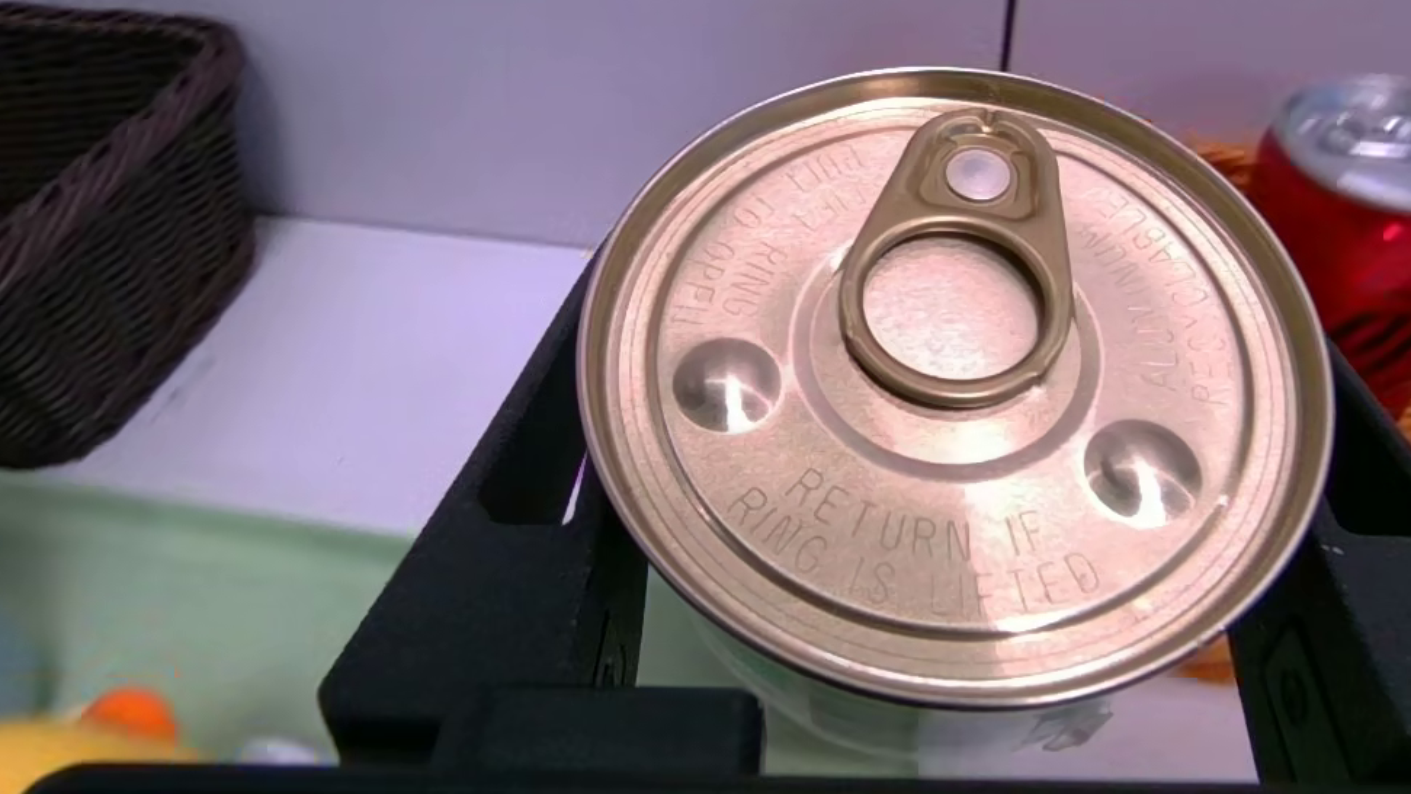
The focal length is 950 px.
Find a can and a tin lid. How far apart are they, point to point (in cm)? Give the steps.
Can: pixel (1389, 170), depth ≈ 21.0 cm
Tin lid: pixel (958, 359), depth ≈ 8.6 cm
Difference in the image plane ≈ 11.8 cm
Depth difference = 21.0 − 8.6 = 12.4 cm
Straight-line distance = √(difference in the image plane² + depth difference²) = √(11.8² + 12.4²) = 17.1 cm
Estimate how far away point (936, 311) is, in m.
0.09
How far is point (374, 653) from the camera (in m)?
0.07
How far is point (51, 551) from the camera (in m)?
0.32
